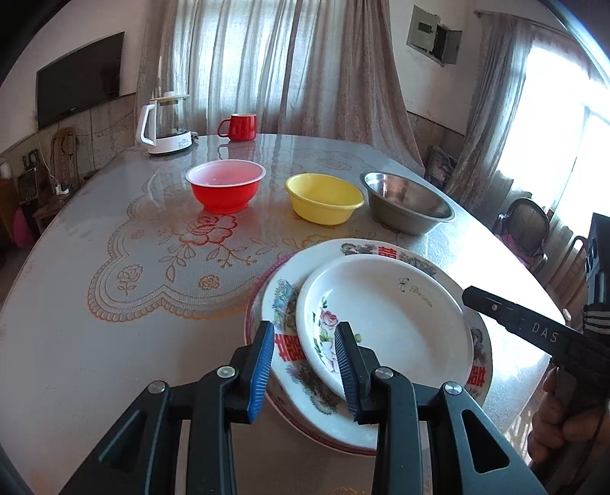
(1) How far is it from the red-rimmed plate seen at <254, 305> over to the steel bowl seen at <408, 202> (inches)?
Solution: The distance is about 14.1 inches.
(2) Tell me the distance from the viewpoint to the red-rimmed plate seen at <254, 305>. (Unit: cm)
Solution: Around 15.9 centimeters.
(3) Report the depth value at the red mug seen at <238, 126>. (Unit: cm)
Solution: It's roughly 60.2 centimeters from the lens.
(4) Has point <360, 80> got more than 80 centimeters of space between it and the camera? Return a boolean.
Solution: true
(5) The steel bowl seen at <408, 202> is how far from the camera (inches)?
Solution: Depth: 15.4 inches.
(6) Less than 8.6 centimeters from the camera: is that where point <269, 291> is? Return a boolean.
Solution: false
